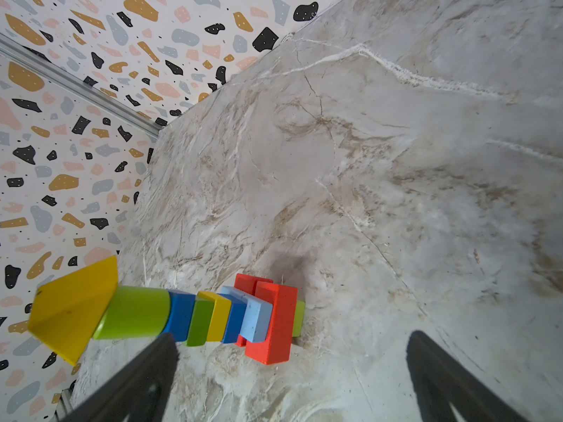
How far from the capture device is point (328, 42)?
346 mm

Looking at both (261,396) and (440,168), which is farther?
(261,396)

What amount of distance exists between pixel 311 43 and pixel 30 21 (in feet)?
2.09

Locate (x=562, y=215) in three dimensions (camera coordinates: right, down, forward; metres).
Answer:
(0.173, 0.002, 0.137)

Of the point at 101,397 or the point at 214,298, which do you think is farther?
the point at 214,298

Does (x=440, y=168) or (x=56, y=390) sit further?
(x=56, y=390)

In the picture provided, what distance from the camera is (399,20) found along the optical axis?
269 millimetres

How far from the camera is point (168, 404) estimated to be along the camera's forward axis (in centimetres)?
33.6

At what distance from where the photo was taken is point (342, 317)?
20.9 cm

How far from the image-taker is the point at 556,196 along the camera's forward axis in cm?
14.1

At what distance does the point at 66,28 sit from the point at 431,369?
82.2 cm

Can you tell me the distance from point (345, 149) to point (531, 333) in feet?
0.66

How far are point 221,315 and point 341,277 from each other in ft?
0.36

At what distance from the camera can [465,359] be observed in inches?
5.81

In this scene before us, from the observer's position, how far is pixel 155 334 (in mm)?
163

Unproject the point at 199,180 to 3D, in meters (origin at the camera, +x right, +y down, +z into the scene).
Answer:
(-0.164, -0.058, 0.488)

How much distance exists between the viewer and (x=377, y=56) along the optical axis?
10.78 inches

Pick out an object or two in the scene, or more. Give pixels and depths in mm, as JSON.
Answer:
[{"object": "lime cylinder", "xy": [131, 312], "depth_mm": 150}]
